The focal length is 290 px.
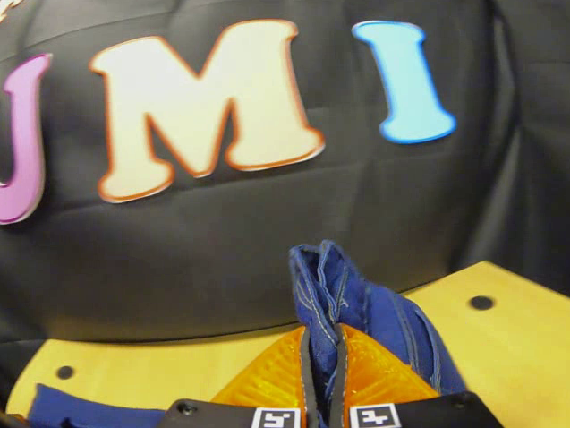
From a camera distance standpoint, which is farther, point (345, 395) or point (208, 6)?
point (208, 6)

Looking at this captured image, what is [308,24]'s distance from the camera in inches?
18.72

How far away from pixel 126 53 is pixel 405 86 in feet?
2.002

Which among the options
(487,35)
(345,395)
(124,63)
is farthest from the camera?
(487,35)

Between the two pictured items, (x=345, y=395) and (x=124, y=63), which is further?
(x=124, y=63)

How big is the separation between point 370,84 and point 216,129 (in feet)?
1.091

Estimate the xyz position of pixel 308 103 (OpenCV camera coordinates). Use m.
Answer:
(0.040, -0.241, 0.513)

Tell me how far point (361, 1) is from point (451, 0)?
0.378 metres

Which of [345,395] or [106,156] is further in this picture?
[106,156]

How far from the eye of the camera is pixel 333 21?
0.483m

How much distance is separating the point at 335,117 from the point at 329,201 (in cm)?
18.9

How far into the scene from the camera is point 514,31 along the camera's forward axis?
57.2 centimetres

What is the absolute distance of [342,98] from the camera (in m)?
0.521

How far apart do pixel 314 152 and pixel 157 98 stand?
32.9cm

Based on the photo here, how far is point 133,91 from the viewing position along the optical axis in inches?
17.30

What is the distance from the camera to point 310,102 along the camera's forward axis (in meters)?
0.513

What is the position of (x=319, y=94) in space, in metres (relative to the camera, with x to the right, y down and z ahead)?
(0.061, -0.265, 0.513)

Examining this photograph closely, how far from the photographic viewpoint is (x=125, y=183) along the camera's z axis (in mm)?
480

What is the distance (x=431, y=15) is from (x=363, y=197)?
622 millimetres

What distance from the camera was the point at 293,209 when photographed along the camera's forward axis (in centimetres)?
55.7

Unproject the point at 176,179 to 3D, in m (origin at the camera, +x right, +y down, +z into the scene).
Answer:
(-0.200, -0.069, 0.496)

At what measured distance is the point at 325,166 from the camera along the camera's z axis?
54.4 centimetres

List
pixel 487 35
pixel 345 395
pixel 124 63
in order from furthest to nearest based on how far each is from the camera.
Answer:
pixel 487 35
pixel 124 63
pixel 345 395
